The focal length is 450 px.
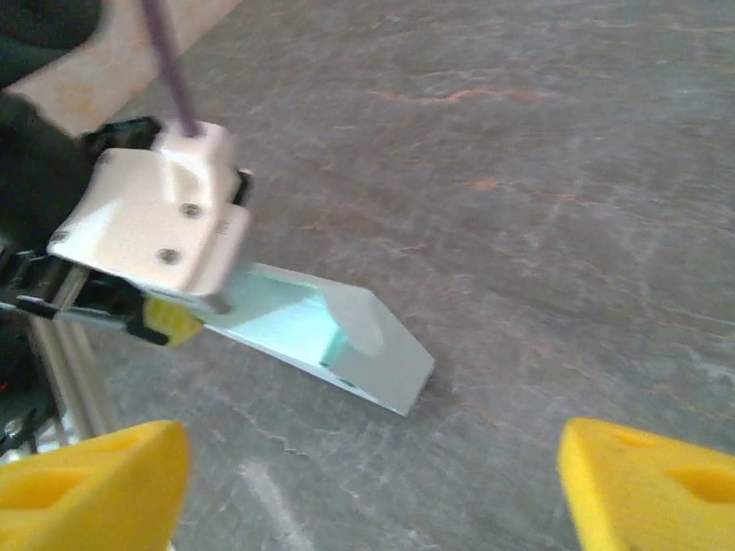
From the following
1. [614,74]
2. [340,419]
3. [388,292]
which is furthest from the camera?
[614,74]

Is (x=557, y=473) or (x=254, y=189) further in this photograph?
(x=254, y=189)

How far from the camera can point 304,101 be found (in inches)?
19.94

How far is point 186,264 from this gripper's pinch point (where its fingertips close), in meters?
0.108

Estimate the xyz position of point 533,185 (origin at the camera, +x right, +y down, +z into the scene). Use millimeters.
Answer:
(127, -68, 352)

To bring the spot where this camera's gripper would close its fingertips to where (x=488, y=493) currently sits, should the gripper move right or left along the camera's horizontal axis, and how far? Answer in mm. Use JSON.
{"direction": "right", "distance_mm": 69}

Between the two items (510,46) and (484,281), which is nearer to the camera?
(484,281)

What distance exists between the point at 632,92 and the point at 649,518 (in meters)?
0.386

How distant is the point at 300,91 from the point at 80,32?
42.3cm

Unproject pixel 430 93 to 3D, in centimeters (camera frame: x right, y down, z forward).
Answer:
(5.7, -17.6, 44.2)

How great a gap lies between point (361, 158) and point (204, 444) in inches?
11.19

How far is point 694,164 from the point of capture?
31.5cm

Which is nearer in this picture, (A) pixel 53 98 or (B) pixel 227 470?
(B) pixel 227 470

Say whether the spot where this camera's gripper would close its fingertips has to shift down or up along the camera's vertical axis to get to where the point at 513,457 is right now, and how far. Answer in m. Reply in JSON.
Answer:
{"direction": "down", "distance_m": 0.077}

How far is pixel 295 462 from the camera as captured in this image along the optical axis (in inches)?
12.39

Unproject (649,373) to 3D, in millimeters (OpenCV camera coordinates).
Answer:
(165, 61, 265)

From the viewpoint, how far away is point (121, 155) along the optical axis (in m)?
0.195

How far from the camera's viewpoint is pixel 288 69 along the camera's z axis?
54.8 cm

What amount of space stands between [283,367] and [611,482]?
302 millimetres

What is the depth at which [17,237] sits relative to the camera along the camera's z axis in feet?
0.592

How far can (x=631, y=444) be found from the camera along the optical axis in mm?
78

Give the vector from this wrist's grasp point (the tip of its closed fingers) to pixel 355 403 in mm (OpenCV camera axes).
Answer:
(-12, 59, 226)

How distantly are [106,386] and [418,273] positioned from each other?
1.001ft

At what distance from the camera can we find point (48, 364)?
17.44 inches

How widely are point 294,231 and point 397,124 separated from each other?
5.71 inches

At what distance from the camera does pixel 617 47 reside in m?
0.388

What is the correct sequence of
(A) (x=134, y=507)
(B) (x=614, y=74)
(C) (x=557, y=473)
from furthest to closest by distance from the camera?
(B) (x=614, y=74)
(C) (x=557, y=473)
(A) (x=134, y=507)
